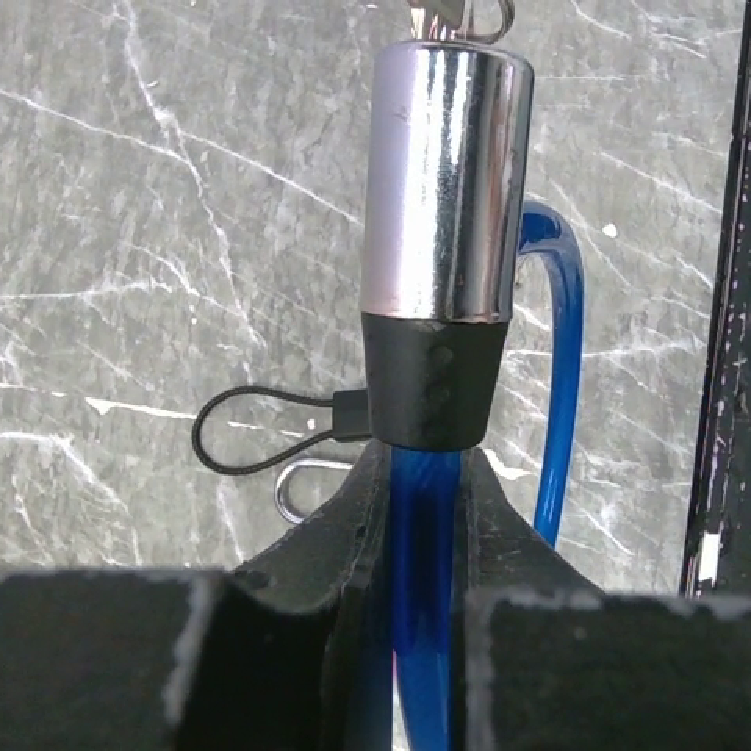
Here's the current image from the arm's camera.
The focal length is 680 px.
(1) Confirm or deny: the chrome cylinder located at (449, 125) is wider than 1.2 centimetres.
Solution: Yes
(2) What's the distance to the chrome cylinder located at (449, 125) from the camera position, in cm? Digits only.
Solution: 9.5
